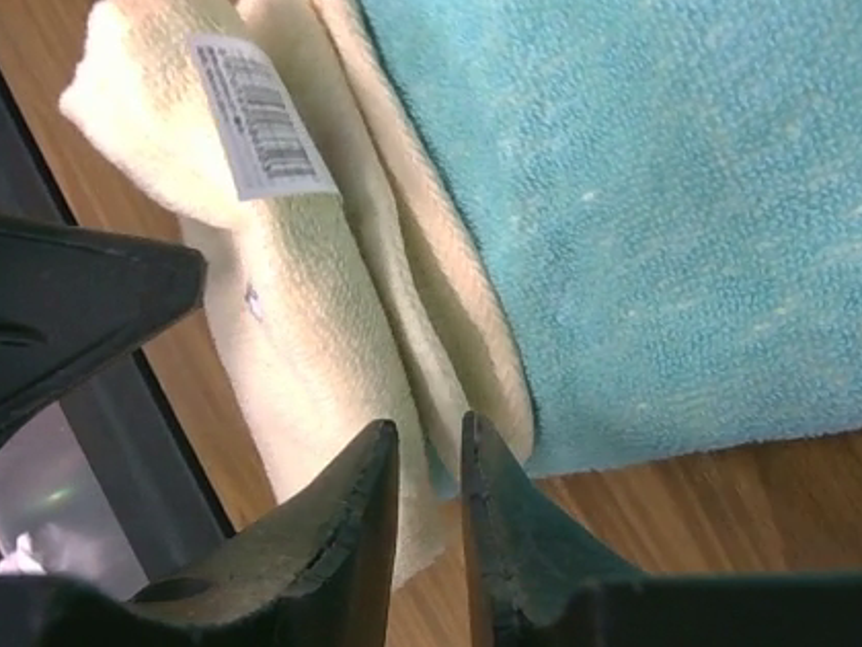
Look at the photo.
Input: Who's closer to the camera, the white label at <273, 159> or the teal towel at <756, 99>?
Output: the teal towel
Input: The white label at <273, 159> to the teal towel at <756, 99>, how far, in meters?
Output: about 0.091 meters
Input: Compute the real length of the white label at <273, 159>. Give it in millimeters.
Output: about 33 millimeters
